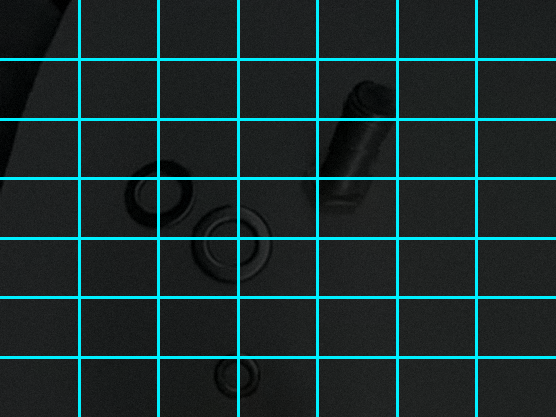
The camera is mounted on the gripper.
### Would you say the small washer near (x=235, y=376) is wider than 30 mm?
no

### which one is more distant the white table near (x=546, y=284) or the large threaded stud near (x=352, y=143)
the white table

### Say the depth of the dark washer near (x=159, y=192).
roughly 180 mm

